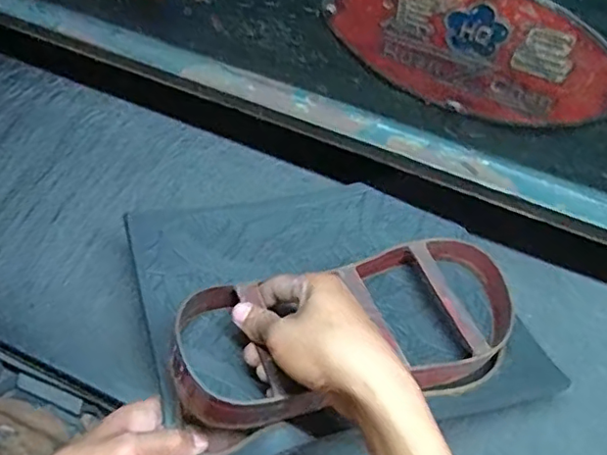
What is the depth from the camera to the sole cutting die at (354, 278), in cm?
45.8
